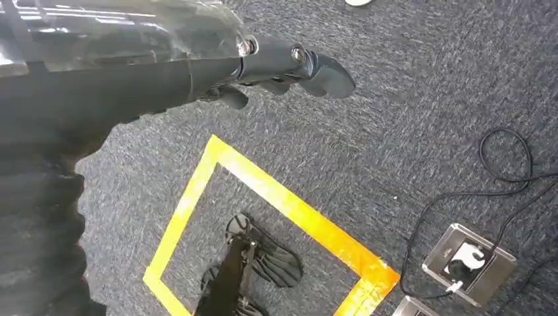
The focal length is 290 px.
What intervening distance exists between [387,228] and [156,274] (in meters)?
0.725

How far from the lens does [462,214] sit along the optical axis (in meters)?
0.525

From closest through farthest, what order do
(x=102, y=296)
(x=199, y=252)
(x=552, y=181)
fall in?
(x=552, y=181)
(x=199, y=252)
(x=102, y=296)

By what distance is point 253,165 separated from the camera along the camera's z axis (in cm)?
72.9

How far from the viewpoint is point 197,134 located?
820 mm

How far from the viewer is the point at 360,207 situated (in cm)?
60.9

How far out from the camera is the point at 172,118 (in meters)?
0.869

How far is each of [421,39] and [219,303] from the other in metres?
0.611

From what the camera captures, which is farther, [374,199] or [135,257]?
[135,257]

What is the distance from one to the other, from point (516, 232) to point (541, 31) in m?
0.345

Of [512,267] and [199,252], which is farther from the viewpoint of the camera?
[199,252]

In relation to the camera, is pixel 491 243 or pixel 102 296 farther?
pixel 102 296

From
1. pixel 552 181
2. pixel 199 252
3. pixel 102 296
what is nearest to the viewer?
pixel 552 181

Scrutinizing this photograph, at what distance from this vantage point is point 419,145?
0.561m

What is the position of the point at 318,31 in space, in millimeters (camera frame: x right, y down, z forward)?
(92, -295, 657)

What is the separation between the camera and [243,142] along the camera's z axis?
745mm

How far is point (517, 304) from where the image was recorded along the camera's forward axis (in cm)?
48.6

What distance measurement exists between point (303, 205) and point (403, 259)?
0.763 feet

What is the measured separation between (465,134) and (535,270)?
25.3 cm

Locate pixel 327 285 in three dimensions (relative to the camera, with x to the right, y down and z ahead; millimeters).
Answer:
(110, 282, 639)

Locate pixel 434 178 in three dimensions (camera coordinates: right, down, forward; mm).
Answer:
(301, 35, 547)

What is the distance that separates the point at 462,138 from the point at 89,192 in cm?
118.9

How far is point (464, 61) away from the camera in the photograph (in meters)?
0.529
